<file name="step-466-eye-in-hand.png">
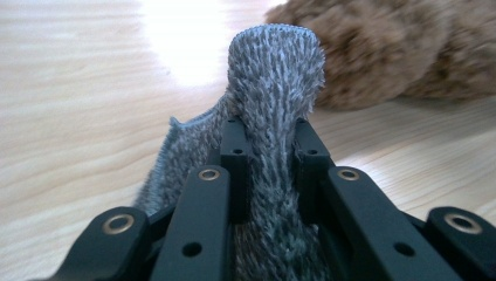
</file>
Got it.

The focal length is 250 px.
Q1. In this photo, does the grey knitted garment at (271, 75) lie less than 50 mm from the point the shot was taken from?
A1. no

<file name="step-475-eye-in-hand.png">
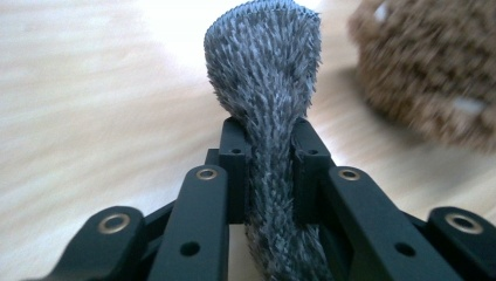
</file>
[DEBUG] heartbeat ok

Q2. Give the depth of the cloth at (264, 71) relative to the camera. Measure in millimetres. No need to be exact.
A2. 95 mm

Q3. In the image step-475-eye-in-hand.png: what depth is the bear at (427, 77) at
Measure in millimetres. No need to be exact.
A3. 176 mm

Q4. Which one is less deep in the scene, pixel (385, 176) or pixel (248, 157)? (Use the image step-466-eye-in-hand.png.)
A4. pixel (248, 157)

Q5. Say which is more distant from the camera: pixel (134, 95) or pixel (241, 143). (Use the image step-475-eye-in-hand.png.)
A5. pixel (134, 95)

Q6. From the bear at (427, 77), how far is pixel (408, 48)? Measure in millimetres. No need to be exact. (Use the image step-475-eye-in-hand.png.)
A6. 24 mm

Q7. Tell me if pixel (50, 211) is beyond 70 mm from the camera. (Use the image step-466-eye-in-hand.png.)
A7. yes

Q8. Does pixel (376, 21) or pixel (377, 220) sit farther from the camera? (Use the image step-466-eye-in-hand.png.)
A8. pixel (376, 21)

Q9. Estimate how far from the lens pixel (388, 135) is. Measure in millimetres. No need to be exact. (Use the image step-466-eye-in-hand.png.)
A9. 234 mm

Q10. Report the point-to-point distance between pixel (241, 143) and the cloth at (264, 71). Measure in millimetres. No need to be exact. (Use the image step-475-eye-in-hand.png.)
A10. 29 mm

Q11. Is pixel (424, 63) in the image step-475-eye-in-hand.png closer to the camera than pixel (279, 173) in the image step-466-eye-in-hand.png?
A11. no

